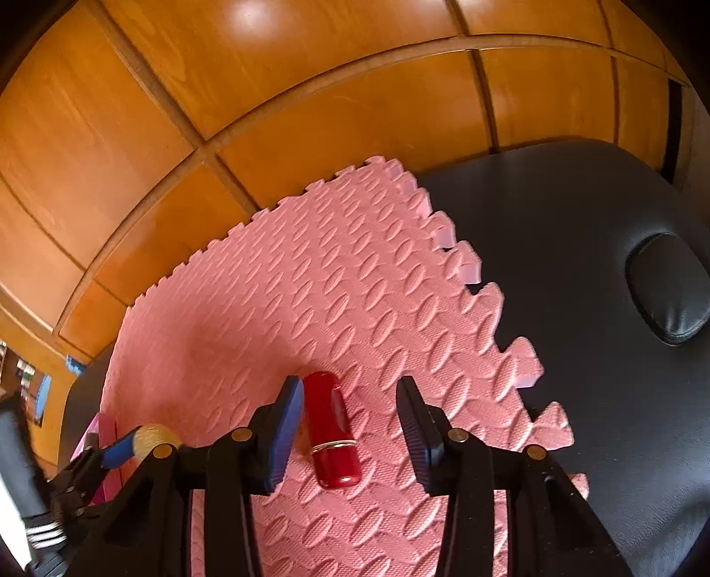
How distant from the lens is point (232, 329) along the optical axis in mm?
256

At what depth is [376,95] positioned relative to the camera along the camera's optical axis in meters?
0.270

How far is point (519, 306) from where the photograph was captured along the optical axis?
0.159m

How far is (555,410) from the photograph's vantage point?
0.113 metres

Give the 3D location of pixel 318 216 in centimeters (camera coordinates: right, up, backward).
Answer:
(-3.5, 10.8, -30.2)

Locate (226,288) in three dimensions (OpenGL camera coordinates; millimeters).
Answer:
(-144, 25, -300)

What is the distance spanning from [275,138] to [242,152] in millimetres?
48

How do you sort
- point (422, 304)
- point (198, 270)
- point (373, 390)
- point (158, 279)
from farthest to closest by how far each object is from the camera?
point (158, 279) → point (198, 270) → point (422, 304) → point (373, 390)

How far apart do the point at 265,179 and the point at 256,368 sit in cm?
26.9

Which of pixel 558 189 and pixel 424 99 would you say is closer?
pixel 558 189

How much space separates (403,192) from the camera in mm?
269

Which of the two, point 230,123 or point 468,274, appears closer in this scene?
point 468,274

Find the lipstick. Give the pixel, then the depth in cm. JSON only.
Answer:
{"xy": [333, 428], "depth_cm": 13.9}

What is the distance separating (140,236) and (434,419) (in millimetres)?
498

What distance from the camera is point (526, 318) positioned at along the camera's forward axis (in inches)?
5.99

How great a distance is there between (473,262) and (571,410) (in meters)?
0.128

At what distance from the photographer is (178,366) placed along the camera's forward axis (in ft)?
0.864

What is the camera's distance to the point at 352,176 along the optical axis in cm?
32.8
